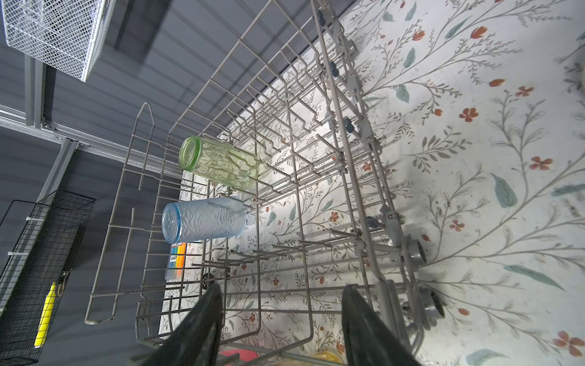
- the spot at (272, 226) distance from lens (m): 0.428
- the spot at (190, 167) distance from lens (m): 0.355
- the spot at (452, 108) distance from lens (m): 0.257
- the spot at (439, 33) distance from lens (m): 0.292
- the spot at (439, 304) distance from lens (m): 0.212
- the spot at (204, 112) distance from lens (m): 0.707
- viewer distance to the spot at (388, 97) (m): 0.322
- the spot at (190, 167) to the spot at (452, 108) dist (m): 0.390
